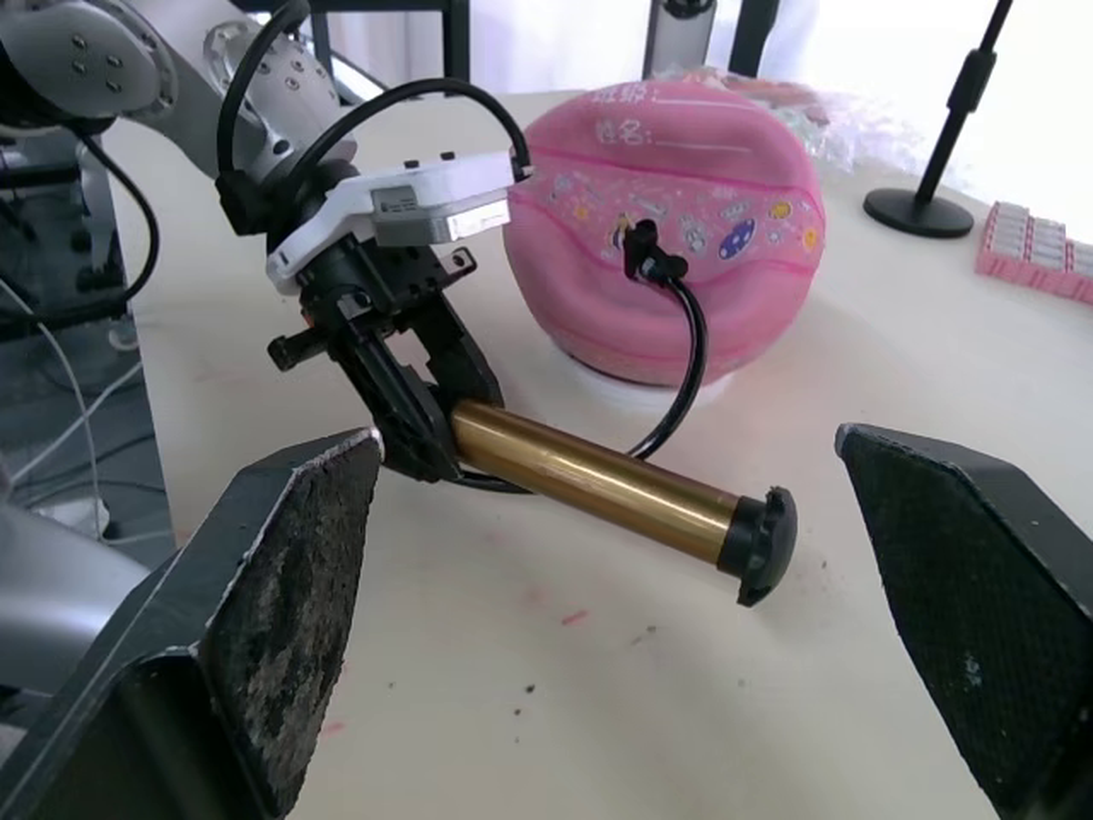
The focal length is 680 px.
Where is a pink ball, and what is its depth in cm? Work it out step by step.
Location: (689, 158)
Opposite edges: (504, 233), (824, 233)
Apparent span = 824 − 504 = 320 px
Real span ≈ 15.5 cm
Distance = focal length × real span ÷ apparent span = 680 × 15.5 ÷ 320 = 32.9 cm
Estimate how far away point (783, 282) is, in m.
0.30
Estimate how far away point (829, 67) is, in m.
0.91
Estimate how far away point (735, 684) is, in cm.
24.2
